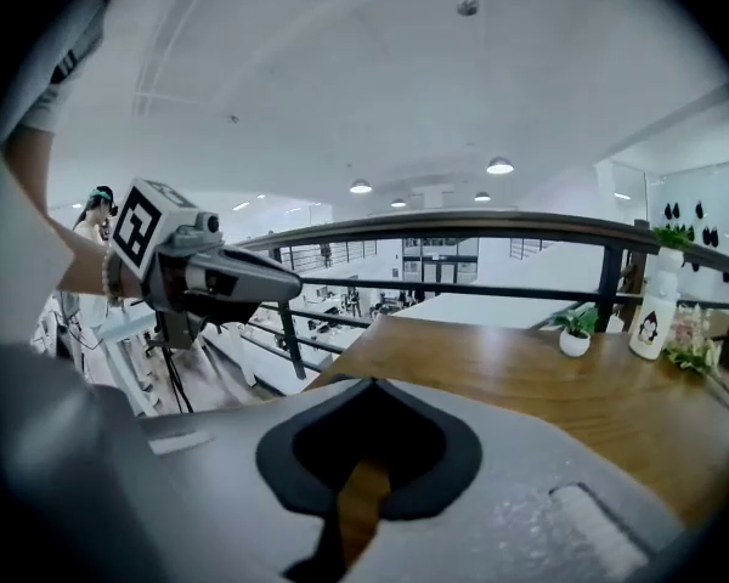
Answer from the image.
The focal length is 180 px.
What's the distance from my viewpoint to the surface at (x=292, y=139)? In millimetres, please. Tell me briefly.
Somewhere near 2623 millimetres.

What's the distance from my viewpoint to the surface at (x=397, y=219)? In millimetres, please. Tell me briefly.
Somewhere near 549 millimetres.

What's the distance from my viewpoint to the black railing at pixel (x=496, y=222)? In millimetres, please. Tell me briefly.
Somewhere near 413 millimetres.

What's the distance from my viewpoint to the surface at (x=263, y=379)? In millimetres, please. Tell me briefly.
Somewhere near 1250 millimetres.

What's the distance from my viewpoint to the surface at (x=269, y=288)? In millimetres, please. Tell me briefly.
Somewhere near 155 millimetres.

What's the distance from my viewpoint to the surface at (x=489, y=290)? In millimetres, please. Tell me briefly.
Somewhere near 495 millimetres.

Say which is more distant from the camera: the surface at (x=331, y=153) or the surface at (x=518, y=406). Tell me briefly.
The surface at (x=331, y=153) lies farther out.

From the black railing at pixel (x=496, y=222), how far is the surface at (x=269, y=288)? In millimetres, please. Tell me briefly.
546 millimetres

